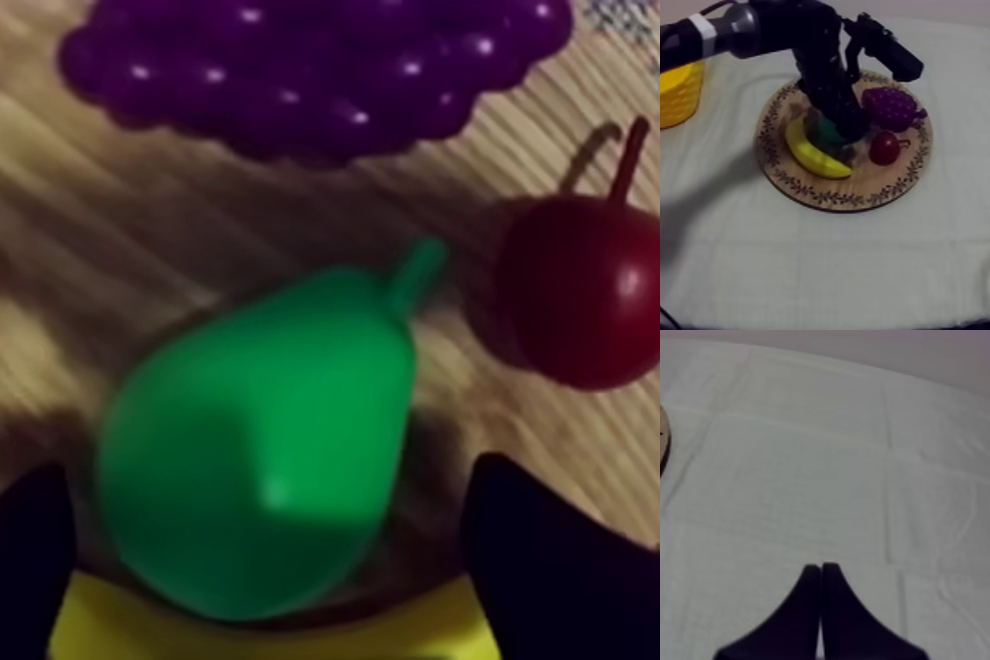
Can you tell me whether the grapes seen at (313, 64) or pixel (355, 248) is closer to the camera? the grapes seen at (313, 64)
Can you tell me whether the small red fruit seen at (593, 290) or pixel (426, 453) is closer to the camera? the small red fruit seen at (593, 290)
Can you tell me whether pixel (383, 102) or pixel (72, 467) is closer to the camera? pixel (383, 102)
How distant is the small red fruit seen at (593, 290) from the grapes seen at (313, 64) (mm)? 76 millimeters
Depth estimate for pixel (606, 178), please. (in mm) 178 millimeters
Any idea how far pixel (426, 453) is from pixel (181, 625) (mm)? 84 millimeters
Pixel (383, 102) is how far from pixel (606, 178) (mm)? 79 millimeters
